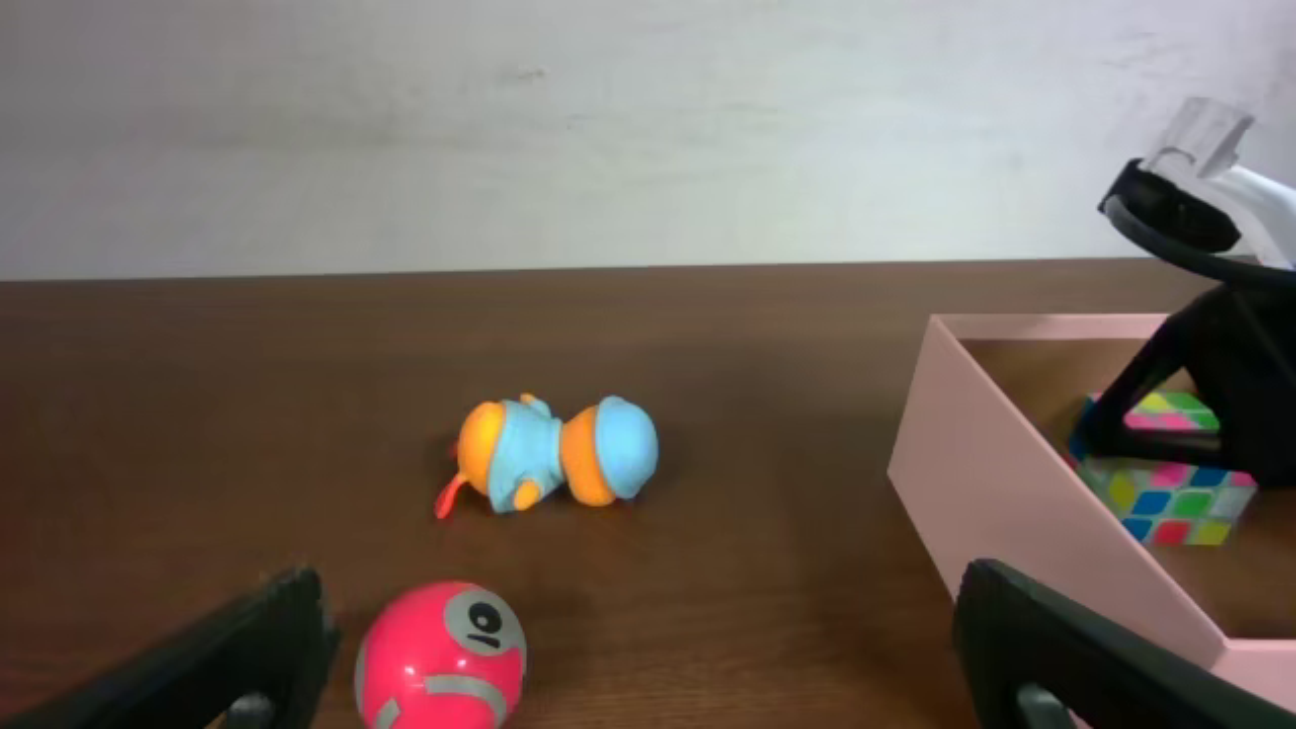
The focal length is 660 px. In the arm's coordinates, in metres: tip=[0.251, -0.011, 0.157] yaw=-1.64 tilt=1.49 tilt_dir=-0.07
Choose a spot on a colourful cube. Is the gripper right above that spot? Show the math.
Colourful cube: pixel (1177, 503)
Where the gripper would land: below the picture
Offset right in the picture: about 0.255 m
Offset up in the picture: about 0.167 m
Picture right, in the arm's axes = (cos(yaw), sin(yaw)) = (cos(-1.64), sin(-1.64)) = (-0.069, -0.998)
Picture up, in the arm's axes = (-sin(yaw), cos(yaw)) = (0.998, -0.069)
Move = offset right * picture right + offset up * picture up = 0.255 * (-0.069, -0.998) + 0.167 * (0.998, -0.069) = (0.149, -0.266) m
Target = tip + move = (0.251, -0.011) + (0.149, -0.266) = (0.400, -0.277) m
Length of the move = sqrt(0.149^2 + (-0.266)^2) = 0.305 m
Lined up (within 0.02 m)? 0.305 >= 0.02, so no
